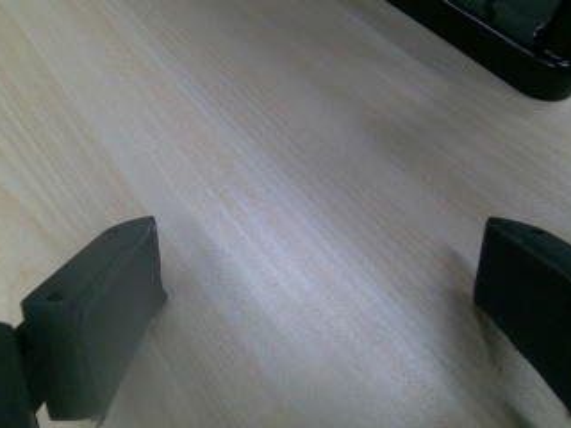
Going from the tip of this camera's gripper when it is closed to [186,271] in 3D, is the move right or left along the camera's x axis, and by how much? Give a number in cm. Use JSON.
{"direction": "left", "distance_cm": 3.5}

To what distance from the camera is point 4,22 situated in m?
0.157

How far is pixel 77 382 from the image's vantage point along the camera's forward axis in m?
0.059

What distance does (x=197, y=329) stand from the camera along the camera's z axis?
9.7cm

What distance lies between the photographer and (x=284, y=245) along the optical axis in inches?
4.27

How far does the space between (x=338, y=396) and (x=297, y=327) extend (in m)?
0.019

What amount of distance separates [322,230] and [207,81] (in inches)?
2.81

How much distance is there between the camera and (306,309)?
0.327 ft

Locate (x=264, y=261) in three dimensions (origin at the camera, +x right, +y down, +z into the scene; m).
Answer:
(-0.006, 0.013, 0.106)

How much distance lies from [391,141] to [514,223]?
5.1 cm

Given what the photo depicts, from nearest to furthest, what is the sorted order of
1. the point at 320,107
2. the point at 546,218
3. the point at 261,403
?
the point at 261,403
the point at 546,218
the point at 320,107

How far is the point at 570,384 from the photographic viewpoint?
6.8 cm

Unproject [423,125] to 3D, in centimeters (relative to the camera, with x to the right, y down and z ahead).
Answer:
(4.6, -2.9, 12.8)

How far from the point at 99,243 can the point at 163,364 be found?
0.121ft

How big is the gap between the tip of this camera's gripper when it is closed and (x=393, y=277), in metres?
0.024

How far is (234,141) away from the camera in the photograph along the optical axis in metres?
0.126

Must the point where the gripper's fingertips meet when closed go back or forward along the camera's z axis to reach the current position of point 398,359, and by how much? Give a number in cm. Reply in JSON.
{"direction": "back", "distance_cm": 1.9}

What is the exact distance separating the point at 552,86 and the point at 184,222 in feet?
0.416

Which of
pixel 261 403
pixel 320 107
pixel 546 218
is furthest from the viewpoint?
pixel 320 107

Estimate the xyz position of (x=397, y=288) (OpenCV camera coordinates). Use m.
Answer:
(0.029, 0.020, 0.102)

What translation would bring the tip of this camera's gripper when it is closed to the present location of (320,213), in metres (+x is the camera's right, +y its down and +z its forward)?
(0.002, -0.009, 0.001)

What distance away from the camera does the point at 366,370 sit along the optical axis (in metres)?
0.093

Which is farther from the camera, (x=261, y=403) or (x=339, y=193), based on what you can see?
(x=339, y=193)

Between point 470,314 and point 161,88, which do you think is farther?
point 161,88

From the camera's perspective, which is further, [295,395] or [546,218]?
[546,218]

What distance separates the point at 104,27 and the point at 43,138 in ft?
0.188

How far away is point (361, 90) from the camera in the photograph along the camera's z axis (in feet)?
0.447
